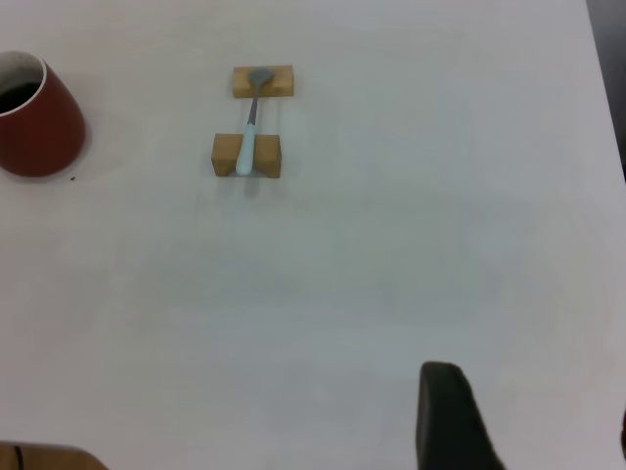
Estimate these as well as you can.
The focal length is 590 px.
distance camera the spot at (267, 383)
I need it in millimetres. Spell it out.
four hundred seventy-four millimetres
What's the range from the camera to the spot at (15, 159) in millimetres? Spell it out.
five hundred forty-eight millimetres
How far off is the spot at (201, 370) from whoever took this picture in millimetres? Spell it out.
four hundred eighty-one millimetres
